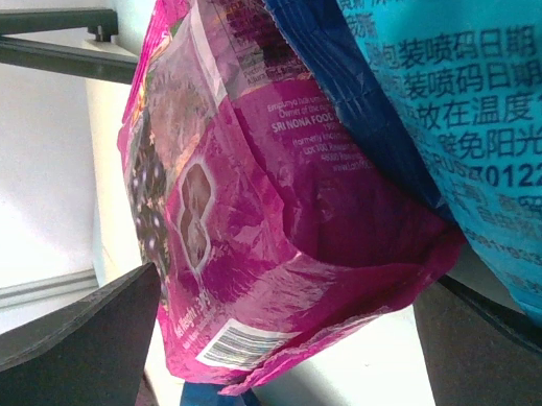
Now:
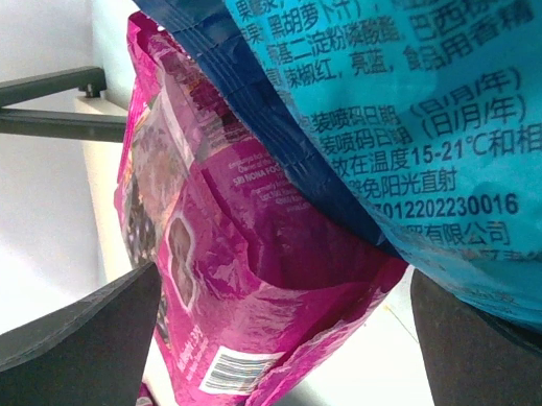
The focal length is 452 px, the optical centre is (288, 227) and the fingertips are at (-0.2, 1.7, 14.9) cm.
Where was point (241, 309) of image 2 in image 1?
[265, 281]
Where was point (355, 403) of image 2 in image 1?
[364, 387]
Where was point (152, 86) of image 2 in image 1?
[180, 6]
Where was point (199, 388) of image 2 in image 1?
[196, 358]
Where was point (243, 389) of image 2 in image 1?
[245, 365]
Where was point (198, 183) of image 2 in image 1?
[228, 124]
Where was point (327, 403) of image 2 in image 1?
[331, 384]
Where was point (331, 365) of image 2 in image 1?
[340, 347]
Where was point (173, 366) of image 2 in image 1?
[169, 331]
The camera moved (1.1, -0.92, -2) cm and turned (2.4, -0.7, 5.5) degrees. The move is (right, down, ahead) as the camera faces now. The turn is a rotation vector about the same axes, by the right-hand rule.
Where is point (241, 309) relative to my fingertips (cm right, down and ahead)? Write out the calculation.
Match in image 1: (265, 281)
Lens distortion: small
Corrected for the turn = (265, 281) rotated by (-2.4, 0.7, -5.5) degrees = (277, 302)
Parallax in x = 277 - 241 = 36 px
Pixels from centre = 277 - 288 = -11 px
Depth = (focal length * move right - pixels from centre * move ahead) / parallax = (452 * 1.1 - (-11) * (-2)) / 36 = (497.2 - 22) / 36 = 475.2 / 36 = 13.2 cm
Right of the camera = (x - centre x) * depth / focal length = (241 - 288) * 13.2 / 452 = -1.4 cm
Down from the camera = (y - centre y) * depth / focal length = (309 - 227) * 13.2 / 452 = 2.4 cm
Offset = (right, down, depth) - fingertips = (-1.4, 2.4, 13.2) - (-0.2, 1.7, 14.9) = (-1.2, 0.7, -1.7) cm
Is that point where the fingertips would close? yes
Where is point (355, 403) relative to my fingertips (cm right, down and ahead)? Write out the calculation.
Match in image 1: (364, 387)
Lens distortion: small
Corrected for the turn = (364, 387) rotated by (-2.4, 0.7, -5.5) degrees = (387, 401)
Parallax in x = 387 - 355 = 32 px
Pixels from centre = 387 - 288 = 99 px
Depth = (focal length * move right - pixels from centre * move ahead) / parallax = (452 * 1.1 - 99 * (-2)) / 32 = (497.2 - (-198)) / 32 = 695.2 / 32 = 21.7 cm
Right of the camera = (x - centre x) * depth / focal length = (355 - 288) * 21.7 / 452 = 3.2 cm
Down from the camera = (y - centre y) * depth / focal length = (403 - 227) * 21.7 / 452 = 8.4 cm
Offset = (right, down, depth) - fingertips = (3.2, 8.4, 21.7) - (-0.2, 1.7, 14.9) = (3.4, 6.7, 6.8) cm
Is that point where the fingertips would close? no
